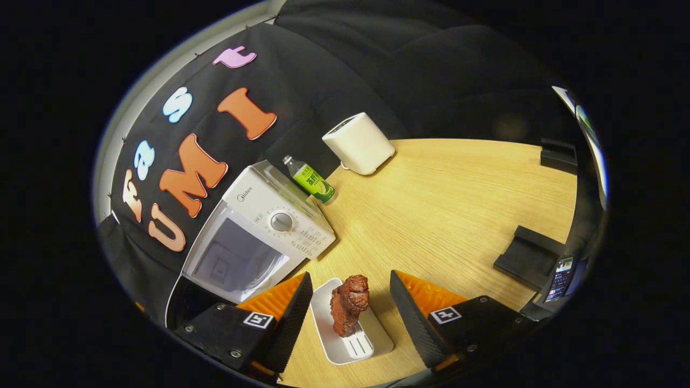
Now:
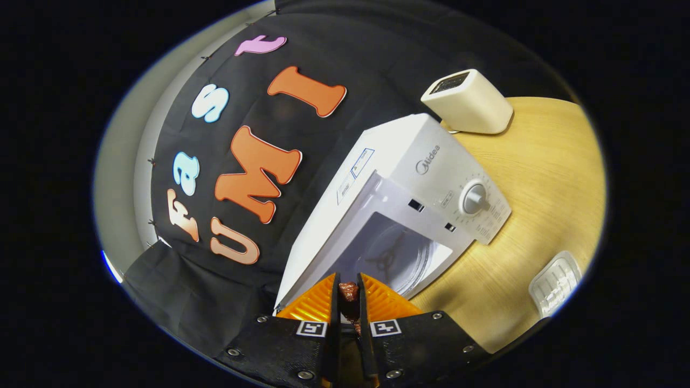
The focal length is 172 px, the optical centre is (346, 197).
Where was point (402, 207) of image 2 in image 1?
[237, 218]
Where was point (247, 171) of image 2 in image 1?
[185, 171]
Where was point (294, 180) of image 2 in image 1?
[218, 186]
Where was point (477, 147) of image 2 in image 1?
[352, 184]
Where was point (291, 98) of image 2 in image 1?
[232, 118]
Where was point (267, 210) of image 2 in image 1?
[195, 207]
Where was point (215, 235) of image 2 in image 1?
[153, 219]
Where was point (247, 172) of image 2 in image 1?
[185, 172]
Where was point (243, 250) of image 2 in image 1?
[173, 237]
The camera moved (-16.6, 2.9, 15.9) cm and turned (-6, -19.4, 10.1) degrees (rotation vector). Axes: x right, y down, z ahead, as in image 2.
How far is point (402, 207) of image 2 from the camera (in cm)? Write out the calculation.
Match in image 1: (237, 218)
Lens distortion: too large to triangulate
Depth by eye ~ 19.4 cm
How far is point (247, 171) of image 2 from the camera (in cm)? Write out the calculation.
Match in image 1: (185, 171)
Lens distortion: too large to triangulate
Depth by eye ~ 61.6 cm
